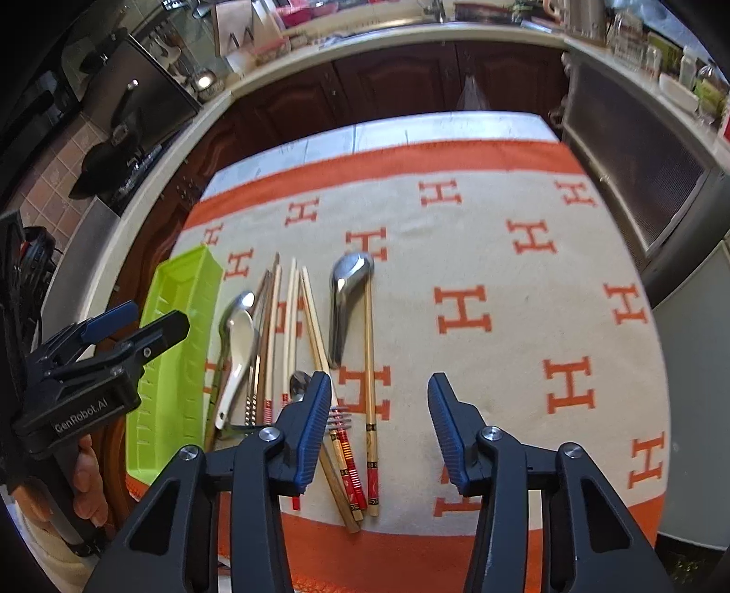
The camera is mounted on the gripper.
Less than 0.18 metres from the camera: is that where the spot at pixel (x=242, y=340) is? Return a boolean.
False
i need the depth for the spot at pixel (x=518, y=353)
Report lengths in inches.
7.6 inches
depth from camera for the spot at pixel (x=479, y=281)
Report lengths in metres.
0.237 metres
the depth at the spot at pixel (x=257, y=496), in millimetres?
53 millimetres
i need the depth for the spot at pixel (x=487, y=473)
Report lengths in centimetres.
6.5 centimetres
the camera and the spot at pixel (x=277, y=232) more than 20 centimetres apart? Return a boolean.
True
